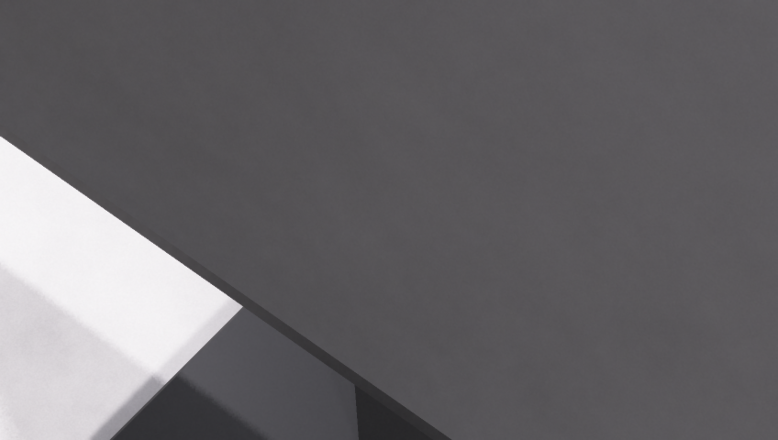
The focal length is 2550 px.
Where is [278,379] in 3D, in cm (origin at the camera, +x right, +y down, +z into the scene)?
(-4.5, 6.5, 103.7)

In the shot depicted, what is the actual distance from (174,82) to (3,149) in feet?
0.865

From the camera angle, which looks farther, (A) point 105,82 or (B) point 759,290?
(A) point 105,82

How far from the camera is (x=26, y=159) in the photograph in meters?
1.116

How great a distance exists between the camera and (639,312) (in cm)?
76.5

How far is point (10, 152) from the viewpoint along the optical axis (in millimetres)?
1118

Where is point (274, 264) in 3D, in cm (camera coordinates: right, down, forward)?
(-4.1, 1.6, 92.3)

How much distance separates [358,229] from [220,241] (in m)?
0.100

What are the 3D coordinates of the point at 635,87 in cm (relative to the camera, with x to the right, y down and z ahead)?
(6.6, -3.6, 68.2)

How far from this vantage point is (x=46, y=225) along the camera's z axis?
1.096m

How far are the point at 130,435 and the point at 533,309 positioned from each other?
268 mm

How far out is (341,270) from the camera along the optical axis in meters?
0.888

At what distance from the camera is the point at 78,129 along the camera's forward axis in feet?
3.149

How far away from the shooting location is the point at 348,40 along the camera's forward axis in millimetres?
771

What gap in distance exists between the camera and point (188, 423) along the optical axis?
102.7 centimetres

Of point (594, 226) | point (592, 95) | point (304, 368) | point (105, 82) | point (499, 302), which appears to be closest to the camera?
point (592, 95)

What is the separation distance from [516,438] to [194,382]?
0.645 feet

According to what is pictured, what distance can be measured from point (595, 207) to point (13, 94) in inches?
12.53

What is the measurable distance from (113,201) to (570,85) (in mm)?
323

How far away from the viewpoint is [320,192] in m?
0.856

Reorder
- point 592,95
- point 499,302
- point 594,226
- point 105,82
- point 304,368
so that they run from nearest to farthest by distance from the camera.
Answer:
point 592,95 < point 594,226 < point 499,302 < point 105,82 < point 304,368

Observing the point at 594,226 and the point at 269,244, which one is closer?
the point at 594,226
